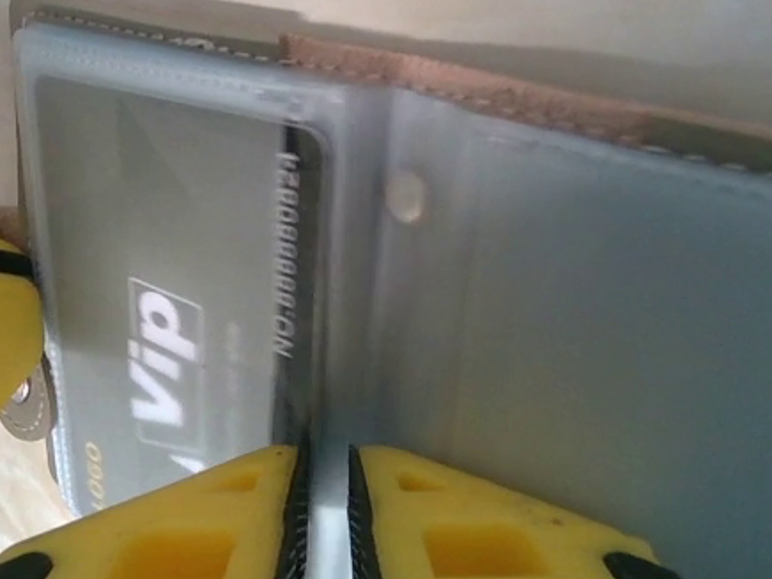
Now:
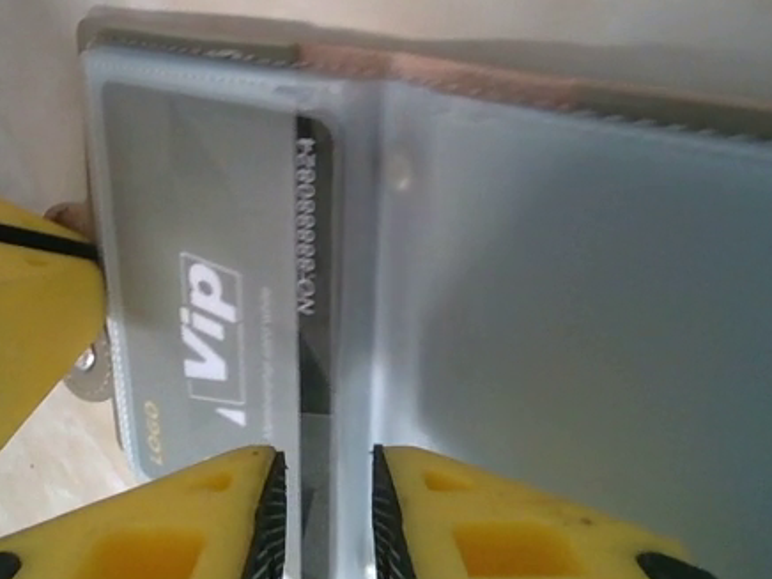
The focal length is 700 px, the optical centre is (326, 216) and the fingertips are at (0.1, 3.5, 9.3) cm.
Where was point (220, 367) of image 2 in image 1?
[175, 410]
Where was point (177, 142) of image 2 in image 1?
[131, 149]
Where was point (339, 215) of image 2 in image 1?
[327, 245]
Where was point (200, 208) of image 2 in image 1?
[157, 227]
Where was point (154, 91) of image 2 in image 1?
[104, 88]
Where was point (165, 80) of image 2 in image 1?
[118, 75]
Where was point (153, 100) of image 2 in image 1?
[101, 97]
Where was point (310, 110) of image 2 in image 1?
[299, 121]
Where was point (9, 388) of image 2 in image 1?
out of view
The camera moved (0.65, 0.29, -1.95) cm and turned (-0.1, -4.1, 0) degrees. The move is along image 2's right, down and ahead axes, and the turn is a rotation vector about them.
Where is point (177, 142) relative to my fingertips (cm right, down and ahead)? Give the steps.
Match in image 1: (131, 149)
Lens distortion: small
Without the rotation = (131, 149) rotated by (0.1, 4.1, 0) degrees = (184, 149)
Disparity in x = 184 - 177 = 7 px, too small to triangulate
Estimated depth ≈ 11.6 cm
Right of the camera = (x - centre x) × depth / focal length = (177 - 326) × 11.6 / 700 = -2.5 cm
Down from the camera = (y - centre y) × depth / focal length = (142 - 216) × 11.6 / 700 = -1.2 cm
From the fingertips = (right, down, depth) - fingertips = (-2.5, -1.2, 11.6) - (0.1, 3.5, 9.3) = (-2.6, -4.7, 2.3) cm
Between the fingers? no
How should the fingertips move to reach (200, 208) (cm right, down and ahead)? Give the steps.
Match in image 1: (157, 227)
Lens distortion: small
Without the rotation = (157, 227) rotated by (0.1, 4.1, 0) degrees = (209, 226)
Disparity in y = 226 - 208 = 18 px
Pixels from centre = 226 - 216 = 10 px
Depth = (focal length × move down - pixels from centre × move ahead) / disparity = (700 × 0.29 - 10 × (-1.95)) / 18 = (203 - (-19.5)) / 18 = 222.5 / 18 = 12.4 cm
Right of the camera = (x - centre x) × depth / focal length = (200 - 326) × 12.4 / 700 = -2.2 cm
Down from the camera = (y - centre y) × depth / focal length = (208 - 216) × 12.4 / 700 = -0.1 cm
From the fingertips = (right, down, depth) - fingertips = (-2.2, -0.1, 12.4) - (0.1, 3.5, 9.3) = (-2.3, -3.6, 3.1) cm
Between the fingers? no
